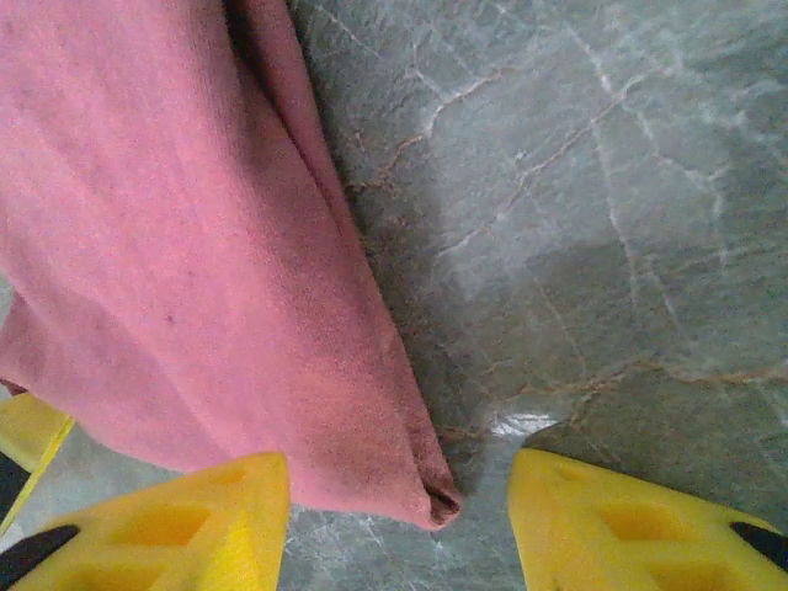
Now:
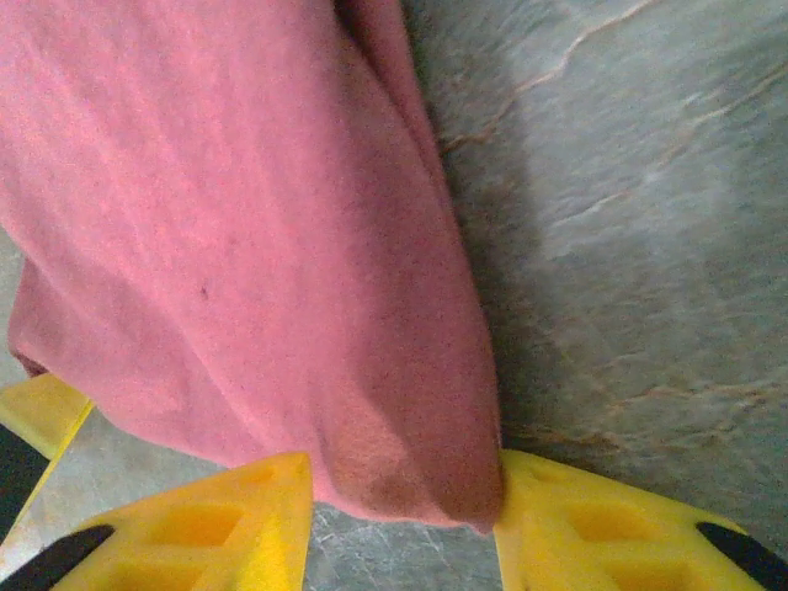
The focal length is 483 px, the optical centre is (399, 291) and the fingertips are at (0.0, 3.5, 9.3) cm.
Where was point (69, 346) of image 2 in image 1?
[51, 370]
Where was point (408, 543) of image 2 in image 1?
[355, 539]
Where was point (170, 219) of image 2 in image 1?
[138, 255]
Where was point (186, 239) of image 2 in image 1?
[153, 272]
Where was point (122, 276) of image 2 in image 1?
[100, 306]
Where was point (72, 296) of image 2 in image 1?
[54, 325]
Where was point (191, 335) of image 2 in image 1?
[161, 357]
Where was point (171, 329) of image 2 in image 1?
[144, 353]
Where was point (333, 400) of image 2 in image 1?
[281, 408]
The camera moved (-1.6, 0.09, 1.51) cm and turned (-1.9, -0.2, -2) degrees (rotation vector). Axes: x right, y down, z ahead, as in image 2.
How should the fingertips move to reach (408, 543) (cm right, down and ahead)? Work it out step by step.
Match in image 1: (355, 539)
Lens distortion: small
Corrected for the turn = (355, 539) rotated by (1.9, 0.2, 2) degrees = (349, 517)
Parallax in x = 349 - 408 = -59 px
Pixels from centre = 349 - 399 = -50 px
Depth = (focal length * move right - pixels from centre * move ahead) / parallax = (483 * (-1.6) - (-50) * 1.51) / (-59) = (-772.8 - (-75.5)) / (-59) = -697.3 / (-59) = 11.8 cm
Right of the camera = (x - centre x) * depth / focal length = (408 - 399) * 11.8 / 483 = 0.2 cm
Down from the camera = (y - centre y) * depth / focal length = (543 - 291) * 11.8 / 483 = 6.2 cm
From the fingertips = (right, down, depth) - fingertips = (0.2, 6.2, 11.8) - (0.0, 3.5, 9.3) = (0.2, 2.7, 2.5) cm
Between the fingers? no
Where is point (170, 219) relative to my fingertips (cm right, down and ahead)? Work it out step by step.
Match in image 1: (138, 255)
Lens distortion: small
Corrected for the turn = (138, 255) rotated by (1.9, 0.2, 2) degrees = (141, 230)
Parallax in x = 141 - 170 = -29 px
Pixels from centre = 141 - 399 = -258 px
Depth = (focal length * move right - pixels from centre * move ahead) / parallax = (483 * (-1.6) - (-258) * 1.51) / (-29) = (-772.8 - (-389.58)) / (-29) = -383.22 / (-29) = 13.2 cm
Right of the camera = (x - centre x) * depth / focal length = (170 - 399) * 13.2 / 483 = -6.3 cm
Down from the camera = (y - centre y) * depth / focal length = (219 - 291) * 13.2 / 483 = -2.0 cm
From the fingertips = (right, down, depth) - fingertips = (-6.3, -2.0, 13.2) - (0.0, 3.5, 9.3) = (-6.3, -5.5, 3.9) cm
Between the fingers? no
